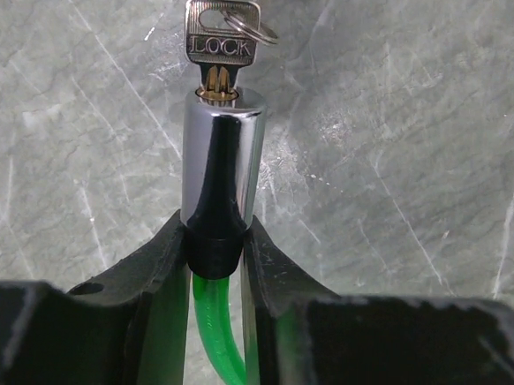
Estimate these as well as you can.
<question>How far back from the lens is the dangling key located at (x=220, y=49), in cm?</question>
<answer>That's 10.3 cm.</answer>
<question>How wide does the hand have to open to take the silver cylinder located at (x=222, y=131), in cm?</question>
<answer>Around 2.2 cm, I'd say.</answer>
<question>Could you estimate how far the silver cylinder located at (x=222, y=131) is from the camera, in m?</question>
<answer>It's about 0.101 m away.</answer>
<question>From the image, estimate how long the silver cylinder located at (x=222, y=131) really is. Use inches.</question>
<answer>I'd say 1.5 in.</answer>
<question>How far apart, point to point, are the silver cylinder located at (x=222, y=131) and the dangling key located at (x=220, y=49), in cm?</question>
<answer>Straight line: 2.2 cm.</answer>
